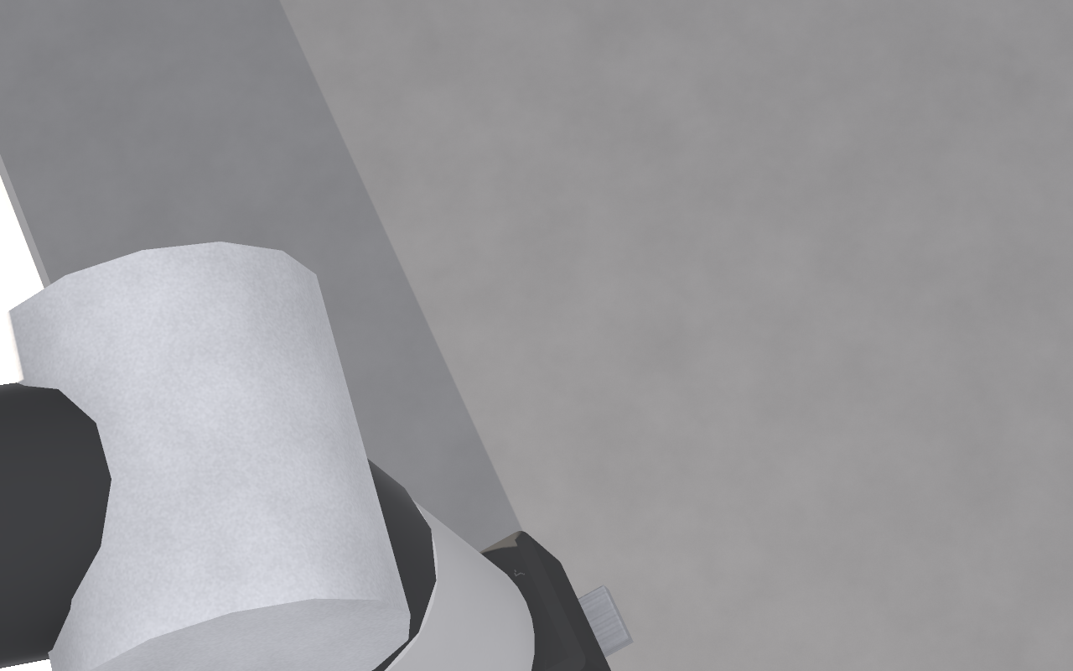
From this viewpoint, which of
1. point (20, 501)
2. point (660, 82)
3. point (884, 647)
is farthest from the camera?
point (660, 82)

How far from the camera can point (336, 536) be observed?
49.0 cm

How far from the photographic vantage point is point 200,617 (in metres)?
0.47

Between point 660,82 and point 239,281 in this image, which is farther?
point 660,82

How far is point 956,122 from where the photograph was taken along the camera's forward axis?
6.137 feet

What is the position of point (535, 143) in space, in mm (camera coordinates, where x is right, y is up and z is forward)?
(-1, 151, 1912)

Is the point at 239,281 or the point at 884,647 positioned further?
the point at 884,647

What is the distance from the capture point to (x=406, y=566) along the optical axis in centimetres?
55.6

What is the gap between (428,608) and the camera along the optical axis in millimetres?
574

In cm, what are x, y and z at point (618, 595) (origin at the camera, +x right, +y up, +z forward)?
(5.9, -18.9, 176.9)

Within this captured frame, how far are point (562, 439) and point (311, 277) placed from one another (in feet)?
4.24

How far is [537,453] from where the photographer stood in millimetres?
1817

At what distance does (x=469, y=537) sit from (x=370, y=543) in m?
1.31

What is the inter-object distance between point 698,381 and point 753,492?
9.6 cm

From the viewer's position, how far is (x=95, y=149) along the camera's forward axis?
1.96 metres

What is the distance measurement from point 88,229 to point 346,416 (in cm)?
145.8

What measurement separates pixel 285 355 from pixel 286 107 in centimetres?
146.7

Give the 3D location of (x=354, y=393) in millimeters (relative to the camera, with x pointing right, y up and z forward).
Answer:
(-139, -44, 1855)

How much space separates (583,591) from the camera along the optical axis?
1.77 m

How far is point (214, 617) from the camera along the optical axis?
0.47 m

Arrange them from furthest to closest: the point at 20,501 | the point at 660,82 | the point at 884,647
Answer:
1. the point at 660,82
2. the point at 884,647
3. the point at 20,501

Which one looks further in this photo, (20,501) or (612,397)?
(612,397)

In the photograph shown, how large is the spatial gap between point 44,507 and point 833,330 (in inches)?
54.38
